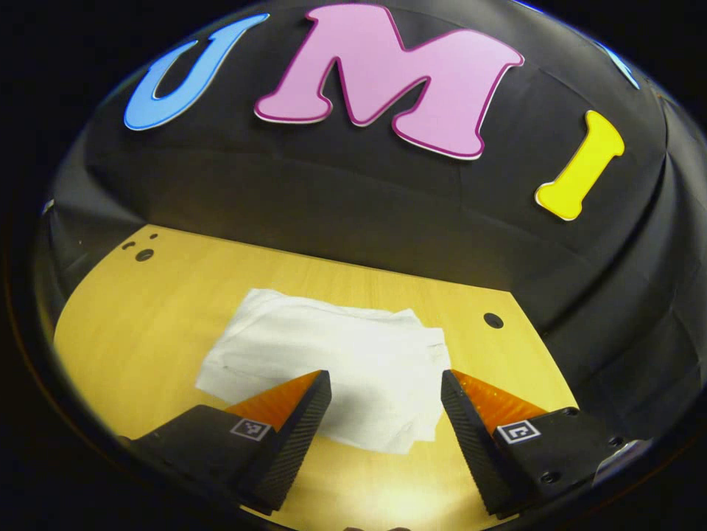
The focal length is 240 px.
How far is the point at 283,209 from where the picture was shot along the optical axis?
0.418 metres

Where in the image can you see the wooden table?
(139, 332)

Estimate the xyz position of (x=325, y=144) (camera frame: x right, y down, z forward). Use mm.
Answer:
(-48, -205, 310)

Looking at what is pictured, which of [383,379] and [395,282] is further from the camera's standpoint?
[395,282]

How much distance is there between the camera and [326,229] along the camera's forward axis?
0.450 m

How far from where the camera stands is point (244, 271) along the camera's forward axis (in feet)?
1.476

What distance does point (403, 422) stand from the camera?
0.746 feet

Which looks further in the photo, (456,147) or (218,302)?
(218,302)

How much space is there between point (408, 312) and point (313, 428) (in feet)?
1.151

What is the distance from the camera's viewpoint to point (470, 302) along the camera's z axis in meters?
0.485

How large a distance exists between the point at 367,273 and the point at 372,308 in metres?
0.118

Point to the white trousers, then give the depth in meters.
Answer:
(331, 361), 0.309 meters

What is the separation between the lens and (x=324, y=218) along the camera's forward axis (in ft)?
1.406

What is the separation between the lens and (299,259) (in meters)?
0.514

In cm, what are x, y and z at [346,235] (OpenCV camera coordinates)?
(-1.5, -6.6, 45.7)

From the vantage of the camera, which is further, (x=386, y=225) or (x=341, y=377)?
(x=386, y=225)

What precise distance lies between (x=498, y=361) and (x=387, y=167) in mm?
422

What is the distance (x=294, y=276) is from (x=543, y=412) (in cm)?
45.7

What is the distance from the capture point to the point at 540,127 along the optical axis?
0.219 m
